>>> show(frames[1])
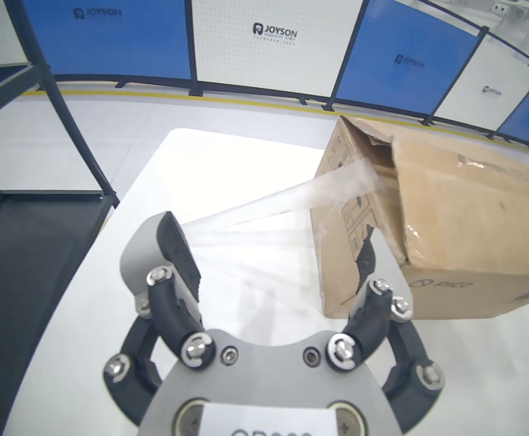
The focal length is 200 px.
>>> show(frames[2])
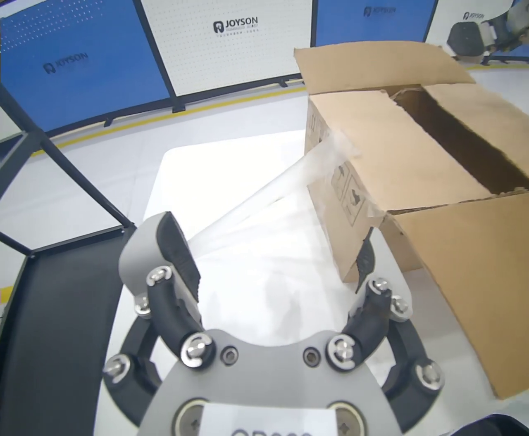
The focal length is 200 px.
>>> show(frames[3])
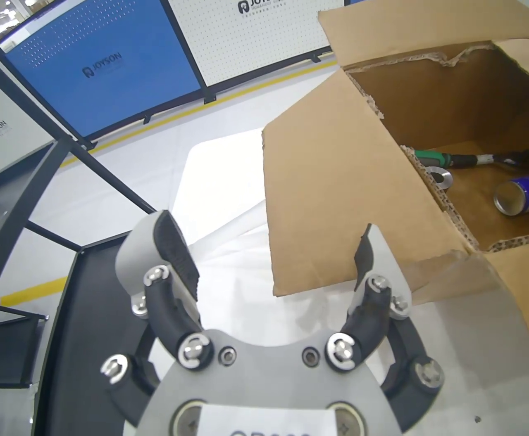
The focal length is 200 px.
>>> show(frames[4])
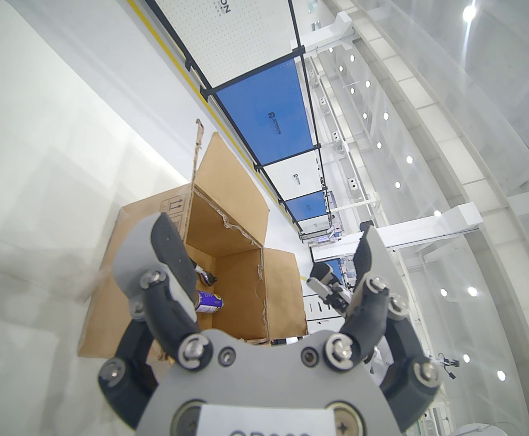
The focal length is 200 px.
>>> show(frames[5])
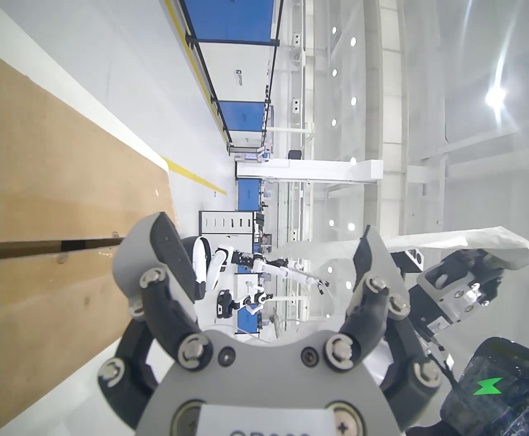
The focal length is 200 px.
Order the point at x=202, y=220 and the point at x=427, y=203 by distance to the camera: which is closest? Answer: The point at x=202, y=220.
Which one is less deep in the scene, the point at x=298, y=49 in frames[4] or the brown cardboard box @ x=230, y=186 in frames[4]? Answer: The brown cardboard box @ x=230, y=186 in frames[4].
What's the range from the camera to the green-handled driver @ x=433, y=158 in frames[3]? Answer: 0.28 m.
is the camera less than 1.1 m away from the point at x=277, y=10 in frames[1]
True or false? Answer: False.
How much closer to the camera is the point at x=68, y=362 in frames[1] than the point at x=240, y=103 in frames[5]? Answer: 3.52 m.
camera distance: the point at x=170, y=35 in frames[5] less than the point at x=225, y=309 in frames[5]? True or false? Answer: True.
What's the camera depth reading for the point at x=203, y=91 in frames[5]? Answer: 3.08 m.
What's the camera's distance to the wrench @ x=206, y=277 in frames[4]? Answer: 0.49 m.
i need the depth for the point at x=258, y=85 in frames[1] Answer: 2.06 m.
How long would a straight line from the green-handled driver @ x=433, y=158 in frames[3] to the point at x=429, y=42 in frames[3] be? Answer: 0.15 m.
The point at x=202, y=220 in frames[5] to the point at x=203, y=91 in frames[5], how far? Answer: 2.05 m.
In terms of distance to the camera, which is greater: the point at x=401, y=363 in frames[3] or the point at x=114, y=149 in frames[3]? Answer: The point at x=114, y=149 in frames[3].
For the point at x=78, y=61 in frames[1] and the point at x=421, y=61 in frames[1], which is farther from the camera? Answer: The point at x=421, y=61 in frames[1].
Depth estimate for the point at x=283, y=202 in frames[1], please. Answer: 0.22 m.
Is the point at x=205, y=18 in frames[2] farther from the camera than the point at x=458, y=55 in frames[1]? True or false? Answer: False.
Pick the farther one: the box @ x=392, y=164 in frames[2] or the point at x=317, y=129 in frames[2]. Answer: The point at x=317, y=129 in frames[2].
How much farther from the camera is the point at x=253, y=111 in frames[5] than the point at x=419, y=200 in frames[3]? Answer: 3.85 m.
